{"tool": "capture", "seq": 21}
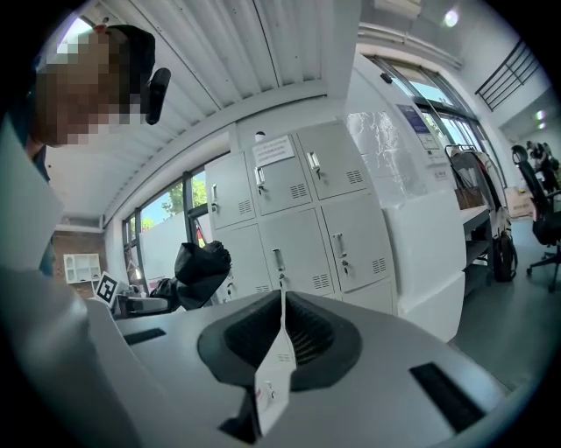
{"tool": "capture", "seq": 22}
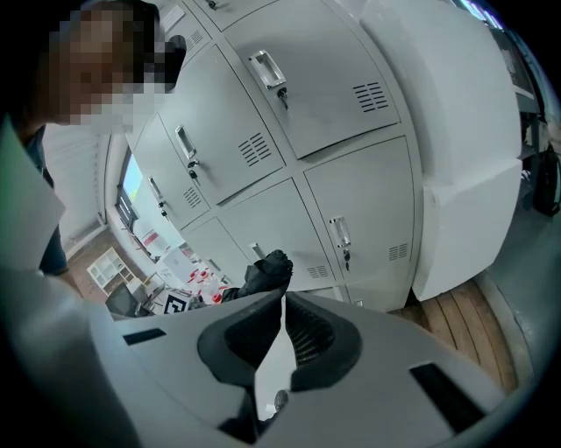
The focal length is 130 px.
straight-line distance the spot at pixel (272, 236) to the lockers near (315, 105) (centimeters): 39.5
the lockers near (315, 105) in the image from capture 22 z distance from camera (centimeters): 22.9
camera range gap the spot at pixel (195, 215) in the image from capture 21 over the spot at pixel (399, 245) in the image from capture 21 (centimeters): 110.8
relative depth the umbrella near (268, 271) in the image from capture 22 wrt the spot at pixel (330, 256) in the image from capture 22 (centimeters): -16.5
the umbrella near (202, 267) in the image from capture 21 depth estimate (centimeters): 25.8
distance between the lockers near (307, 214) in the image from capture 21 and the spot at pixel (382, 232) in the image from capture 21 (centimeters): 41.1
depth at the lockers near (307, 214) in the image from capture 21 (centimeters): 65.9
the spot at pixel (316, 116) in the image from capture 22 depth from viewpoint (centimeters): 24.2
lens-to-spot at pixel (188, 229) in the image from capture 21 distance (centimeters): 165.5
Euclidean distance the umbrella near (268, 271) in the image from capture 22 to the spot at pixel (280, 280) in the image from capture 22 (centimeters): 4.2
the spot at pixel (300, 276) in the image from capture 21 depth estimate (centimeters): 64.2
